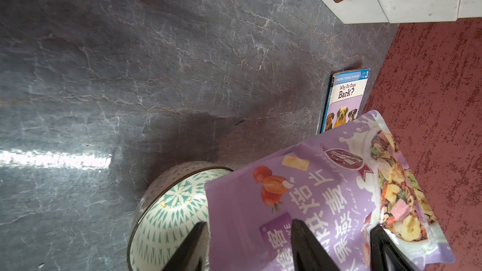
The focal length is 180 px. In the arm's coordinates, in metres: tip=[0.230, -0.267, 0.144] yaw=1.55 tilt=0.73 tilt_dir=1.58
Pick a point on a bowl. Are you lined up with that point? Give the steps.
Bowl: pixel (167, 218)
Going straight down, the gripper lands at: (163, 136)
Offset right in the image ≈ -0.017 m, ignoring height (the point only appears right of the landing spot because of the viewpoint)
Offset up in the image ≈ -0.087 m
Image right, in the arm's axes = (cos(yaw), sin(yaw)) = (cos(1.55), sin(1.55)) = (0.021, 1.000)
Image up, in the arm's axes = (-sin(yaw), cos(yaw)) = (-1.000, 0.021)
Move = offset right · image right + offset up · image up = -0.017 · (0.021, 1.000) + (-0.087) · (-1.000, 0.021) = (0.087, -0.019) m
Target = tip + move = (0.230, -0.267) + (0.087, -0.019) = (0.317, -0.286) m
Distance to move = √(0.087² + (-0.019)²) = 0.089 m
Lined up (within 0.02 m)? 0.089 ≥ 0.02, so no
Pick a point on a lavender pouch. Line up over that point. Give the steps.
Lavender pouch: pixel (314, 204)
Going straight down, the gripper lands at: (163, 136)
Offset right in the image ≈ 0.065 m
Offset up in the image ≈ -0.026 m
Image right, in the arm's axes = (cos(yaw), sin(yaw)) = (cos(1.55), sin(1.55)) = (0.021, 1.000)
Image up, in the arm's axes = (-sin(yaw), cos(yaw)) = (-1.000, 0.021)
Move = offset right · image right + offset up · image up = 0.065 · (0.021, 1.000) + (-0.026) · (-1.000, 0.021) = (0.027, 0.064) m
Target = tip + move = (0.230, -0.267) + (0.027, 0.064) = (0.257, -0.203) m
Distance to move = √(0.027² + 0.064²) = 0.069 m
Lined up before moving (within 0.02 m)? 0.069 ≥ 0.02, so no
